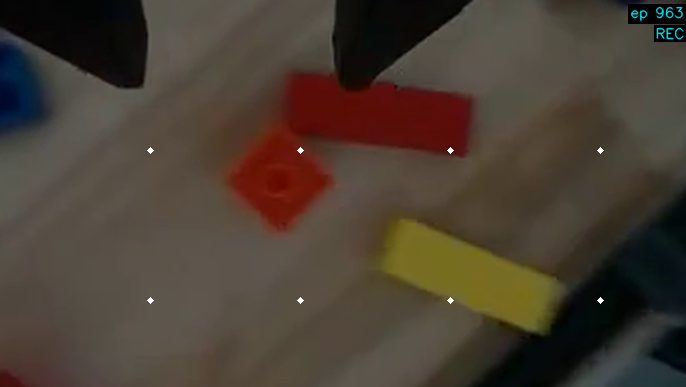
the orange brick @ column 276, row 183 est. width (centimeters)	3
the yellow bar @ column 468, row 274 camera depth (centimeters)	27
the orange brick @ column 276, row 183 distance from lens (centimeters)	25
